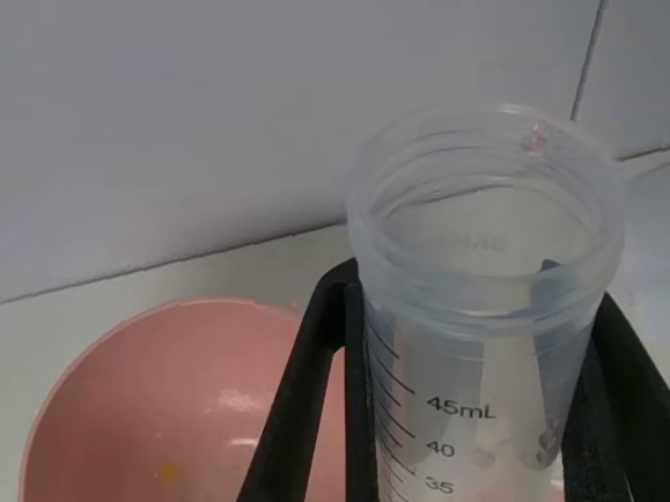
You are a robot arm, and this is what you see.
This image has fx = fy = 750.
From the viewpoint of this photo, the spot at x=219, y=52 is 12.0in away.
Comparing the spot at x=149, y=240 and the spot at x=29, y=171, the smaller distance from the camera belongs to the spot at x=29, y=171.
Of the spot at x=664, y=0 and the spot at x=556, y=327, the more distant from the viewpoint is the spot at x=664, y=0.
The spot at x=612, y=122 lies at roughly 15.9in from the camera.
From the lens, the spot at x=309, y=91 is about 13.2in away.
The distance of the spot at x=664, y=0 from the spot at x=219, y=52 is about 7.7in.
